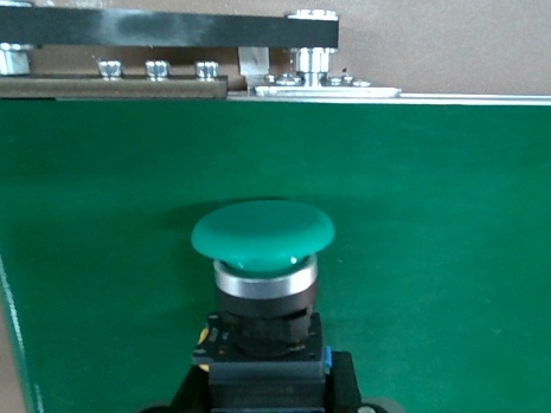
How distant is the green-capped button at x=262, y=238 from the spot at x=104, y=382? Use a full sentence.
In the real scene, the spot at x=104, y=382 and the green-capped button at x=262, y=238 are separated by 9.2 centimeters, point to point.

How far does the camera sit from the spot at x=57, y=259? Use a full sentence.
From the viewpoint of this photo, the spot at x=57, y=259 is 15.3 centimeters away.

Compared with the spot at x=471, y=110, is the green-capped button at x=262, y=238 closer to the camera? (Y/N)
Y

